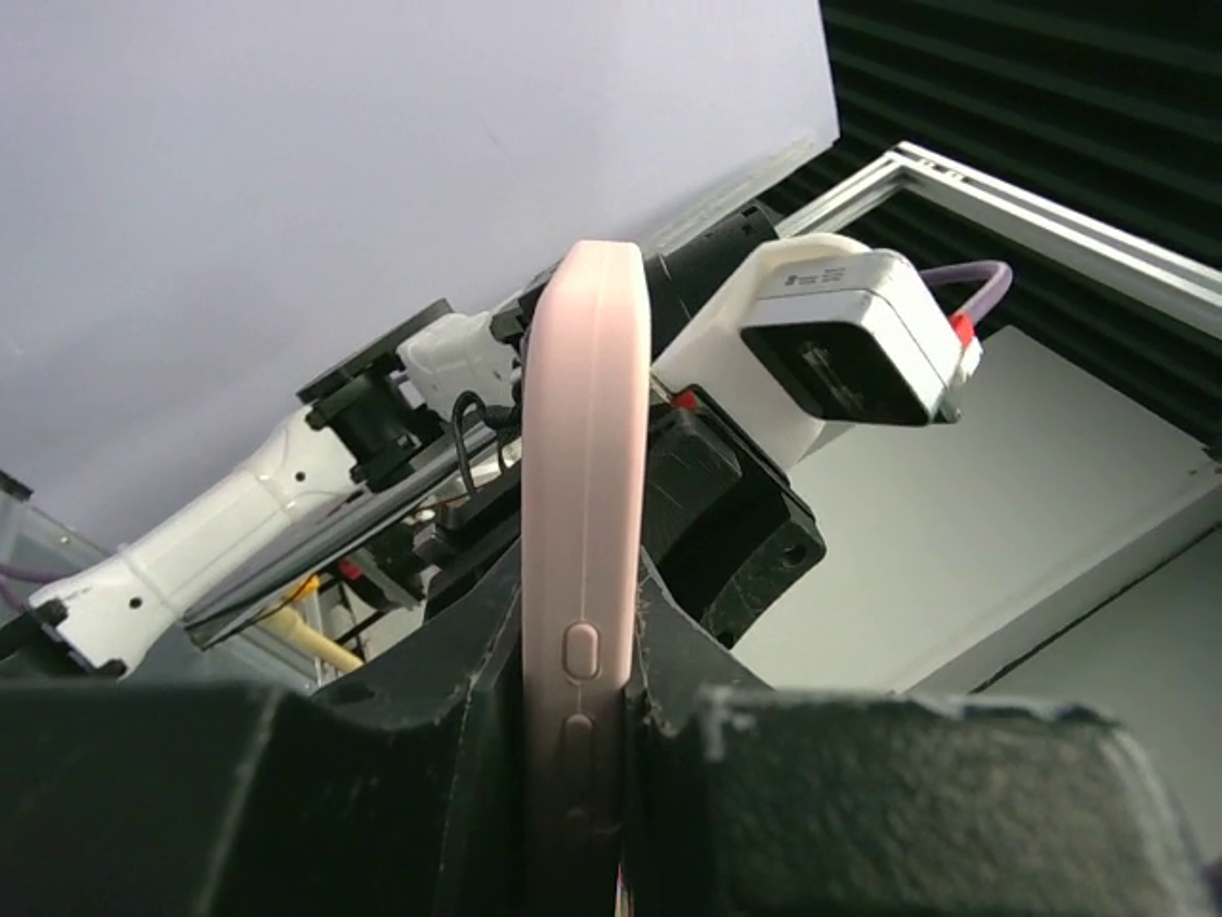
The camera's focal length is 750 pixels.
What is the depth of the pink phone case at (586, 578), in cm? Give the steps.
True size: about 1.2 cm
Endpoints: (522, 576), (636, 580)
Size in the image = sqrt((636 - 522)^2 + (580 - 576)^2) = 114 px
Distance = focal length * true size / size in the image = 750 * 1.2 / 114 = 7.9 cm
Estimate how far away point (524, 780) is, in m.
0.087
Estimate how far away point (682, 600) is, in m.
0.200
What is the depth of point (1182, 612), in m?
2.201
